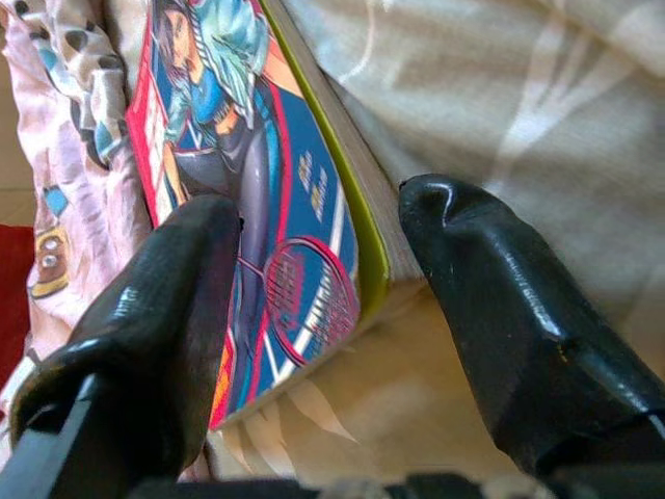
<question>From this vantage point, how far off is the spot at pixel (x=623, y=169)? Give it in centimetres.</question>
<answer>7 cm</answer>
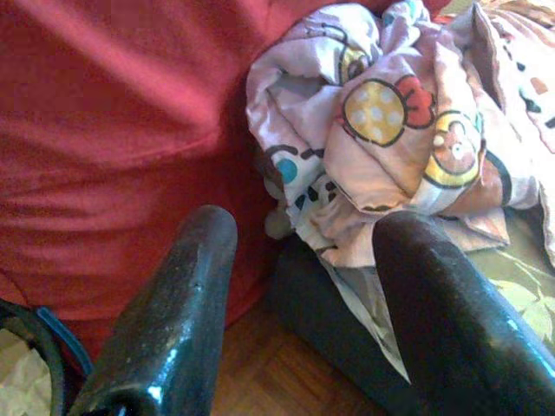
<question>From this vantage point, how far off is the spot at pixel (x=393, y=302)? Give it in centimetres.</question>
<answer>9 cm</answer>
